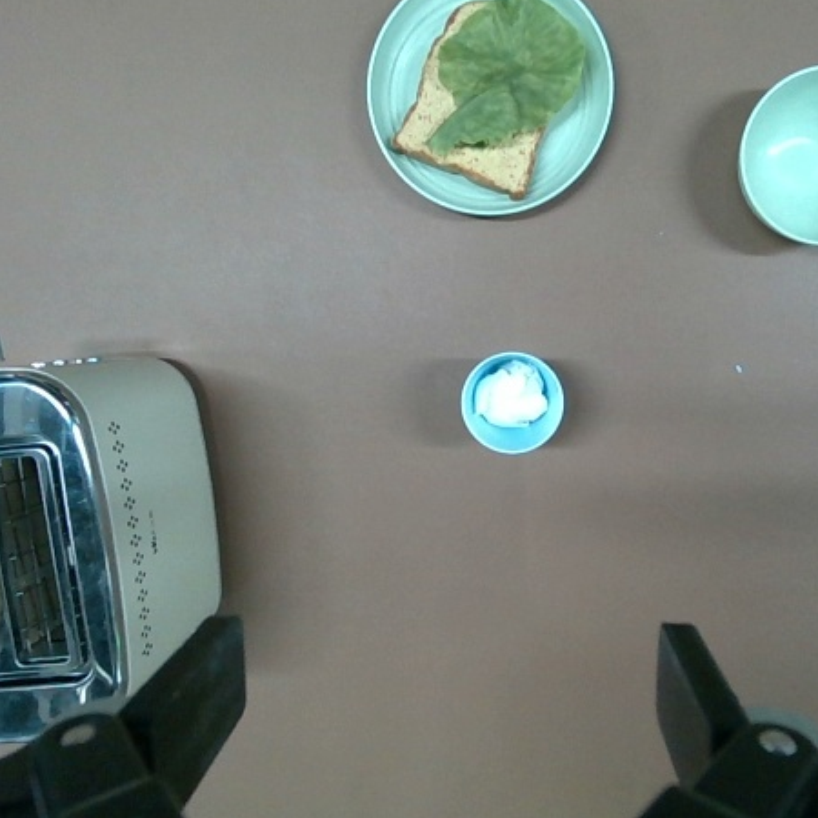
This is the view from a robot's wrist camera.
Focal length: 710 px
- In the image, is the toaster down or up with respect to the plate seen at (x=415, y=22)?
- Down.
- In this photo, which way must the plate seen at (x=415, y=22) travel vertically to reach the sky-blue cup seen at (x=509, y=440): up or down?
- Down.
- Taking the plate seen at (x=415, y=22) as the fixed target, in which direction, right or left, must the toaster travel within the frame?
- Right.
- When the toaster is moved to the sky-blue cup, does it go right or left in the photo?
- Right.
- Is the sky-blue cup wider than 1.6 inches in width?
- Yes.
